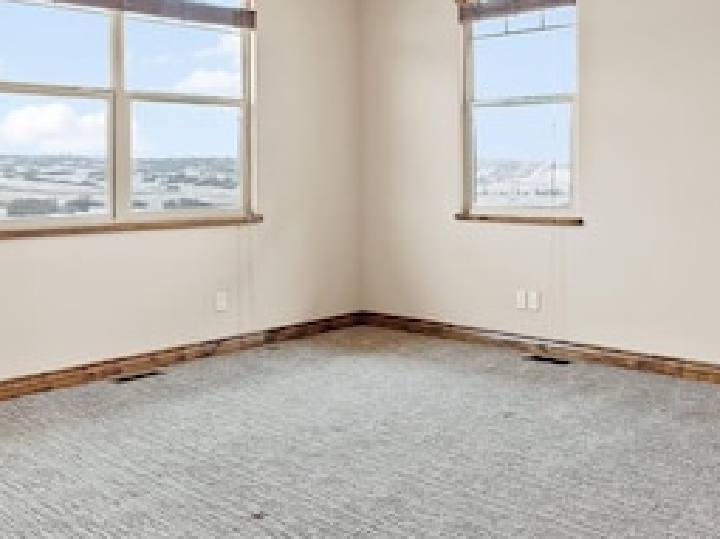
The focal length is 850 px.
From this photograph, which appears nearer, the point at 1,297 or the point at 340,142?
the point at 1,297

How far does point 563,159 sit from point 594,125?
1.06 ft

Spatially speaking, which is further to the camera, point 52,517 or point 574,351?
point 574,351

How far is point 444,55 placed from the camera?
5.67 meters

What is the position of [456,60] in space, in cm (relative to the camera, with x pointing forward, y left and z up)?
(561, -66, 143)

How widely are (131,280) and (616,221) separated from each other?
284 centimetres

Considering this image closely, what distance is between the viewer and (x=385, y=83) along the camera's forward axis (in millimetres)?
6075

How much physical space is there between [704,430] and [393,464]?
1402mm

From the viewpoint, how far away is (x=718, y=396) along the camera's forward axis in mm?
4246

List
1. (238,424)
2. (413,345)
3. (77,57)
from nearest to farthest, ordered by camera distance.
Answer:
(238,424) < (77,57) < (413,345)

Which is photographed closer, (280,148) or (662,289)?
(662,289)

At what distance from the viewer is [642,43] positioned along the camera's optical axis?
4.65m

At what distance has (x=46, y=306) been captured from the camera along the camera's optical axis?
4.77m

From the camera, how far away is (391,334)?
6.03 m

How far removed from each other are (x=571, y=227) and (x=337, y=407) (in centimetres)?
186

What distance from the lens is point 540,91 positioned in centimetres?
522

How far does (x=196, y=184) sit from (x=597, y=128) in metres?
2.50

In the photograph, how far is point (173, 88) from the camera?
5.22 metres

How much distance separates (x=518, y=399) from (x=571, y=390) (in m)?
0.32

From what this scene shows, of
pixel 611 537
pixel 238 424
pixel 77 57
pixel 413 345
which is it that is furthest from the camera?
pixel 413 345

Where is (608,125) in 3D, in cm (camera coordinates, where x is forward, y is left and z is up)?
(485, -148, 86)

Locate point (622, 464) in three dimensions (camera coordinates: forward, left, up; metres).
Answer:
(3.36, -1.04, -0.75)

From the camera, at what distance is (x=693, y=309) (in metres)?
4.57
